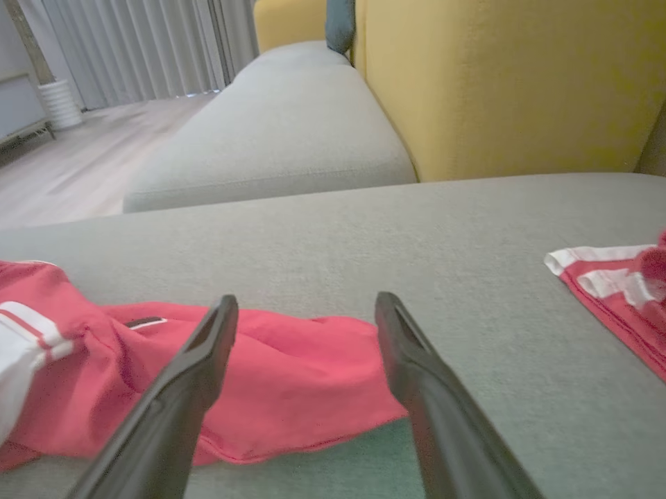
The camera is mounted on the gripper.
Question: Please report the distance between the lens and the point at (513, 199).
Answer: Estimated at 38 cm.

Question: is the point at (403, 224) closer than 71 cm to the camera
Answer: Yes

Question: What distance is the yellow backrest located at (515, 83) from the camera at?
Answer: 48 cm.

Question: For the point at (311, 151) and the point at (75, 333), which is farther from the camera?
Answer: the point at (311, 151)

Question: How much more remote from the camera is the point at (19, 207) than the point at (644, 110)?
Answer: Estimated 100 cm.

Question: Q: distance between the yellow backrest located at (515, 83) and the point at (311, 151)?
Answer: Looks like 32 cm.

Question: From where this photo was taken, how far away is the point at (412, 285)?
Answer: It's about 26 cm away.

